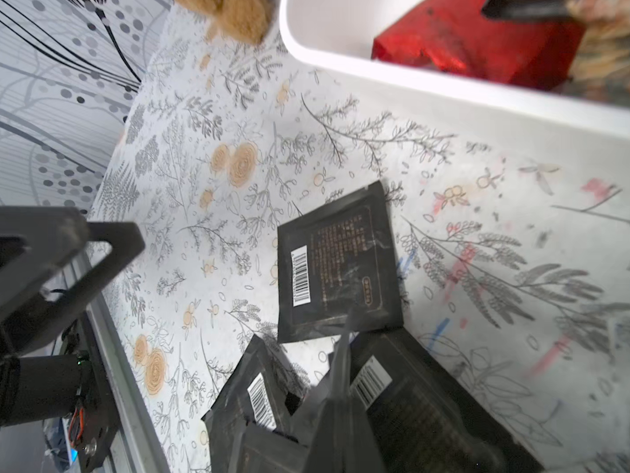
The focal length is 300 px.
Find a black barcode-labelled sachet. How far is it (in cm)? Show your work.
Position in the image: (299, 254)
Opposite edges: (298, 248), (302, 304)
Size in the image = sqrt((302 - 298)**2 + (304 - 248)**2) = 56 px
Actual size ~ 3.6 cm
Depth = focal length * actual size / size in the image = 300 * 3.6 / 56 = 19.3 cm
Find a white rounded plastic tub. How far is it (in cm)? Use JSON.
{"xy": [335, 13], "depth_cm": 17.9}
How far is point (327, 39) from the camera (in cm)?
17.7
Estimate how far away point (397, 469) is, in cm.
12.6
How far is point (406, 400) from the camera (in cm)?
13.5
